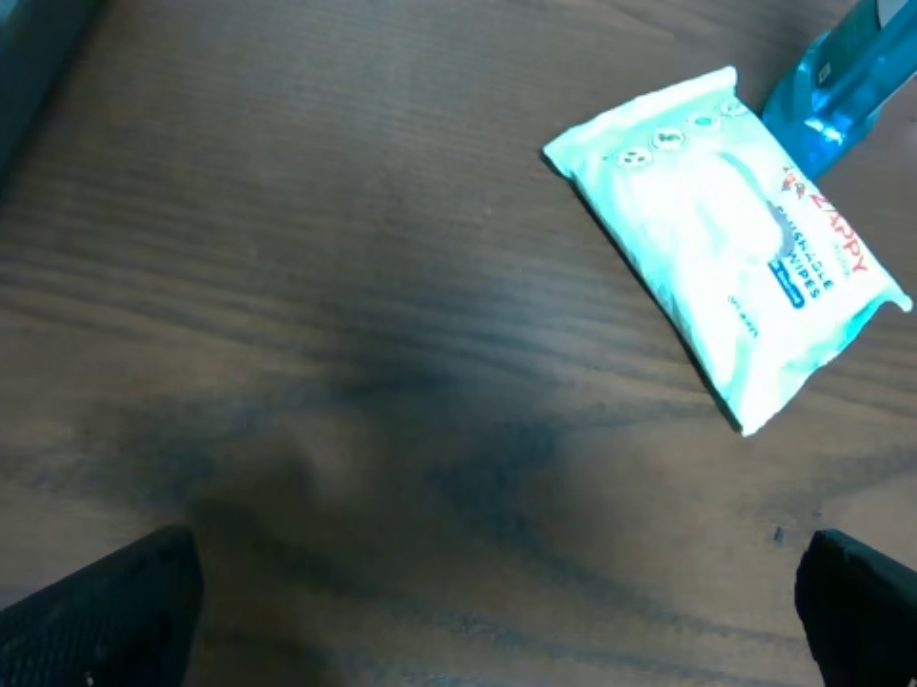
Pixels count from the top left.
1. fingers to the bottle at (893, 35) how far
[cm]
23.2 cm
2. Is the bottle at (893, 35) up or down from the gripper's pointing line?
up
